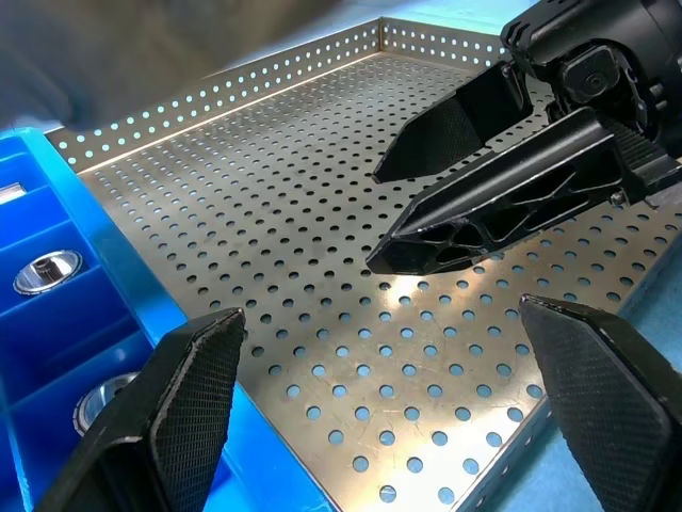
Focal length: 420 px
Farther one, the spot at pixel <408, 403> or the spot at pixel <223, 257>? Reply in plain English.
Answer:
The spot at pixel <223, 257> is further.
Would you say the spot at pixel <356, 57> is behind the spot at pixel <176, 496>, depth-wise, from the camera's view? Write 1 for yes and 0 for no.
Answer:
1
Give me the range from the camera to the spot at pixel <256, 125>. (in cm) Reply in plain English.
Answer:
Estimated at 47.5 cm.
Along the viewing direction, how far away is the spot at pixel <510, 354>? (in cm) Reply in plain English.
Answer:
I'd estimate 22.9 cm.
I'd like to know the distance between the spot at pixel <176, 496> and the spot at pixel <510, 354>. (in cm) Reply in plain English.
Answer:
That's roughly 20.2 cm.
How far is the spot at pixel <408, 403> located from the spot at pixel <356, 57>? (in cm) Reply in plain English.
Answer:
Around 53.3 cm.
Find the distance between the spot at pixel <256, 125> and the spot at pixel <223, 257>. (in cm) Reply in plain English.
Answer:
Estimated: 22.0 cm.
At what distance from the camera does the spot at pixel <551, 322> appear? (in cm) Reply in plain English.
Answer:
Looks like 9.2 cm.
